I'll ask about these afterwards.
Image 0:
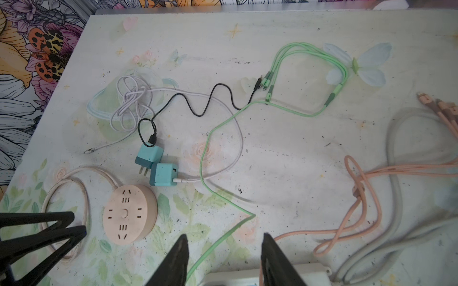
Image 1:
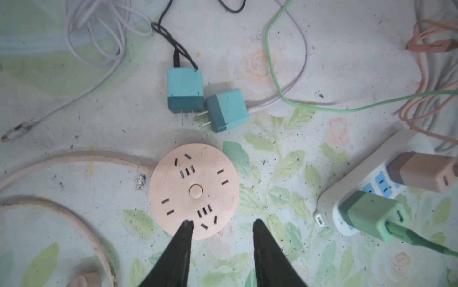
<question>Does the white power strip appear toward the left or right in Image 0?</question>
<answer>Right.</answer>
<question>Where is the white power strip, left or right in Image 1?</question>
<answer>Right.</answer>
